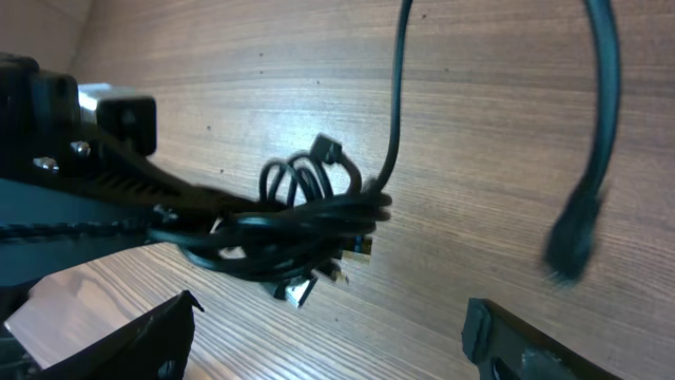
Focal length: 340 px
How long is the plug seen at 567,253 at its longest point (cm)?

Approx. 7.4 centimetres.

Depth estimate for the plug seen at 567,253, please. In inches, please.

Approx. 10.6 inches.

